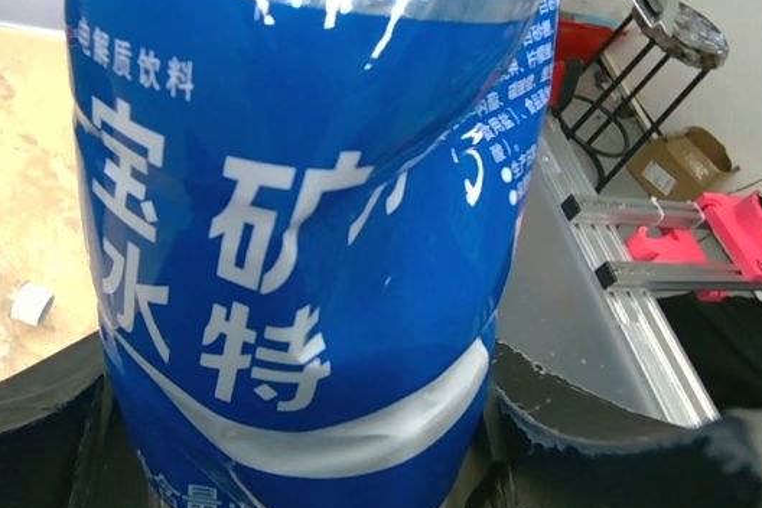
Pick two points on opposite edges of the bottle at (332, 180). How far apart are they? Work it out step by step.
True size ≈ 5.1 cm
Opposite edges: (81, 180), (527, 180)
Size in the image = 527 − 81 = 446 px
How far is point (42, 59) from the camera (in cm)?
72.4
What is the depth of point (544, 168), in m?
0.941
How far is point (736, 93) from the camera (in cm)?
238.9
